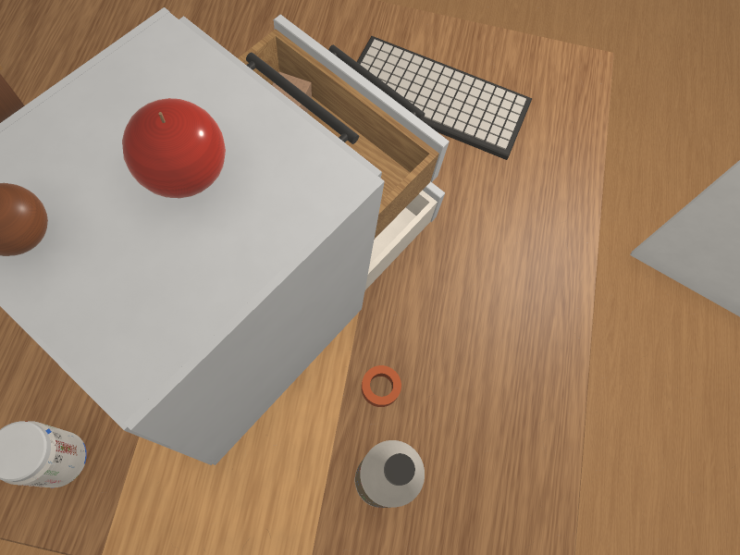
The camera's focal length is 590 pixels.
Question: In terms of depth, which comes first from the camera: the keyboard at column 450, row 97 or the bottle at column 389, row 474? Reply in plain English.
Answer: Between the keyboard at column 450, row 97 and the bottle at column 389, row 474, the one closer to the camera is the bottle.

Question: Of the jar at column 40, row 455 and point column 167, row 0, which lies nearer to the camera? Reply in plain English.
Answer: Comparing the jar at column 40, row 455 and point column 167, row 0, the smaller distance from the camera belongs to the jar at column 40, row 455.

Question: what is distance between the keyboard at column 450, row 97 and point column 36, row 432
In centimetres, please. A rough figure will do. Reply in plain English.
Answer: The distance separating the keyboard at column 450, row 97 and point column 36, row 432 is roughly 78 centimeters.

Question: How much more distant than point column 36, row 432 is point column 511, row 90? In centimetres, please. A rough figure will do. Reply in plain English.
Answer: The offset in depth of point column 511, row 90 relative to point column 36, row 432 is 35 centimeters.

